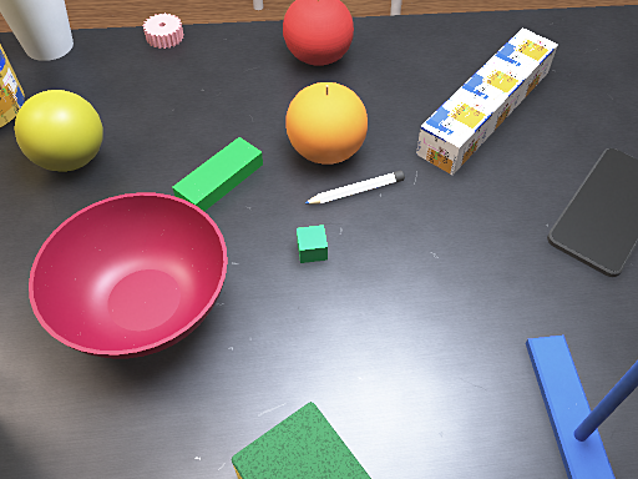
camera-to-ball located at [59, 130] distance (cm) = 57.4
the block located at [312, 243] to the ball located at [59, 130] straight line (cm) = 23.8
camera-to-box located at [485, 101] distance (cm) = 62.5
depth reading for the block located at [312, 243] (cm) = 55.3
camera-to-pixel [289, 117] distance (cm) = 59.7
